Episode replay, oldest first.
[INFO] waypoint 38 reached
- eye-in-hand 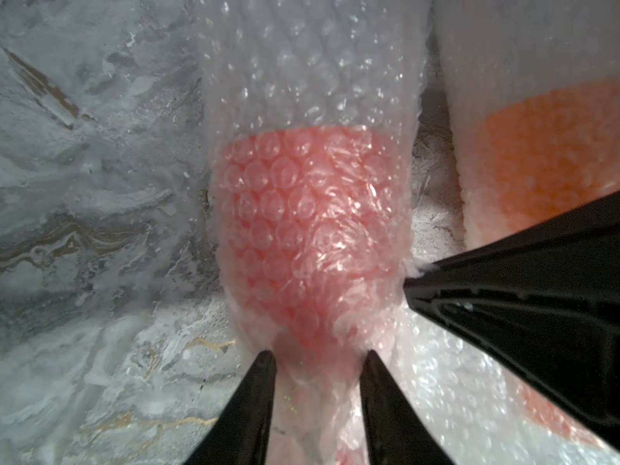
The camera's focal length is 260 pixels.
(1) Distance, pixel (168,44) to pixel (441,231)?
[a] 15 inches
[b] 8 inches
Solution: b
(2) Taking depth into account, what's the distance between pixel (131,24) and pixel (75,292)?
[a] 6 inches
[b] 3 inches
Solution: a
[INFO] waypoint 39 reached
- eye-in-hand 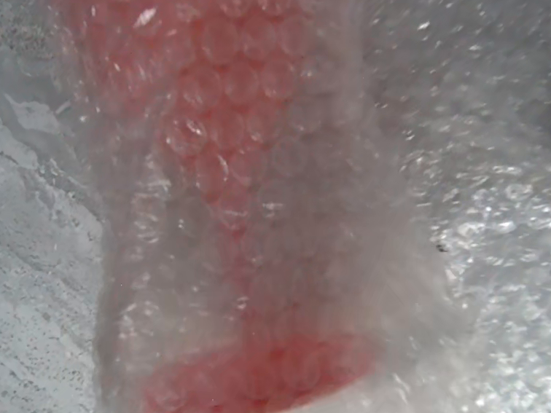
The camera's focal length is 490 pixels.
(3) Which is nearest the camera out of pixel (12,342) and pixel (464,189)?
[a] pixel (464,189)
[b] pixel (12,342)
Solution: a
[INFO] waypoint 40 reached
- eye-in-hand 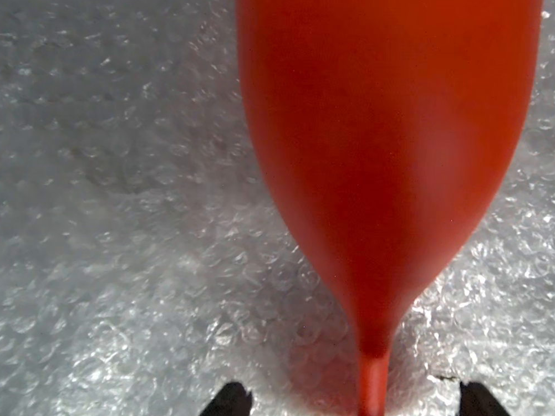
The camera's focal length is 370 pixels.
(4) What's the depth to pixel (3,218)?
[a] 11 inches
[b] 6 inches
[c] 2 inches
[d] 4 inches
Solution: b
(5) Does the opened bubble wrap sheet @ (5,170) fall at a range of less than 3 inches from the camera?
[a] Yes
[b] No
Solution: b
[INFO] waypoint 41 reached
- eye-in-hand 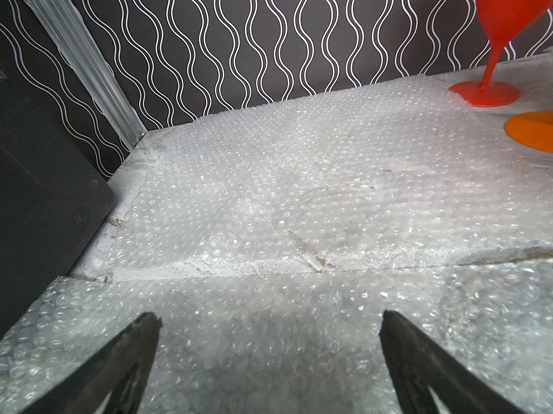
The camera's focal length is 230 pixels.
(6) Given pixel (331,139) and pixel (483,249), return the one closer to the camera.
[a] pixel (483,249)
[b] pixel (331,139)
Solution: a
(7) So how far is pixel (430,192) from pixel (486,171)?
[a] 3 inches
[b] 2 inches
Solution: b
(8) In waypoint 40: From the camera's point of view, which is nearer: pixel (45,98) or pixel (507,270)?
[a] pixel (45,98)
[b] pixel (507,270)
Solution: b
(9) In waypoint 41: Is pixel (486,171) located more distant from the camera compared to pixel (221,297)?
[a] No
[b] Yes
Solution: b
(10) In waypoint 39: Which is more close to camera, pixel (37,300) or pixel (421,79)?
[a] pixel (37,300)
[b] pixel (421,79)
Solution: b
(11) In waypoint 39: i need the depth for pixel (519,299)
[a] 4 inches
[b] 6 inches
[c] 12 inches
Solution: b
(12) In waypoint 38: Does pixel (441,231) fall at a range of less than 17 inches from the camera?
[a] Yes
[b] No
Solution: a
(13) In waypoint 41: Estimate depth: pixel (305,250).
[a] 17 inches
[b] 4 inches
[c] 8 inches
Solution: c
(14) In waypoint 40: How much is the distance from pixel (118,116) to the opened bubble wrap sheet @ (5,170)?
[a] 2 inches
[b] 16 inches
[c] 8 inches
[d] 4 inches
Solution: a
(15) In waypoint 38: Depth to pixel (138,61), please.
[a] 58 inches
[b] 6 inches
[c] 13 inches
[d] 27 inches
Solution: b
